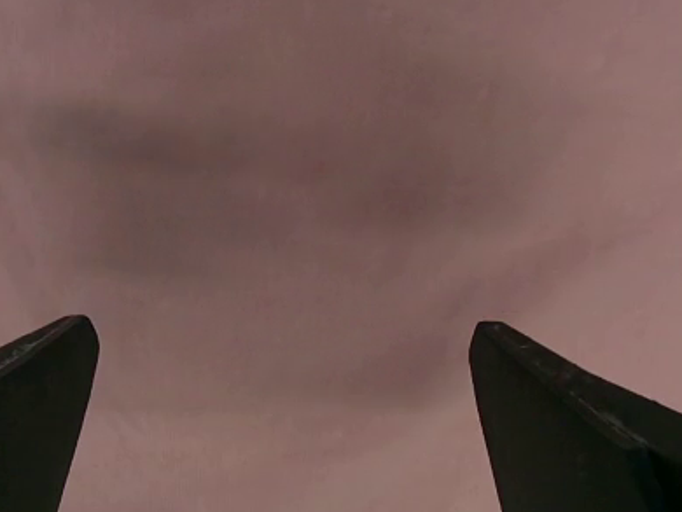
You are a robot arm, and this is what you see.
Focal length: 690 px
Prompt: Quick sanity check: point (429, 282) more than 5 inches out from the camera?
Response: Yes

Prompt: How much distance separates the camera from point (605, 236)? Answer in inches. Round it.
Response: 8

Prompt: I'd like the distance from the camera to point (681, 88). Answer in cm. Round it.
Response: 19

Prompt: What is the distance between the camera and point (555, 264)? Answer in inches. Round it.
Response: 8

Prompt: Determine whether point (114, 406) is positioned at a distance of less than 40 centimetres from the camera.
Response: Yes

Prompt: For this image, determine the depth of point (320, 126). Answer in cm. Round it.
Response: 18

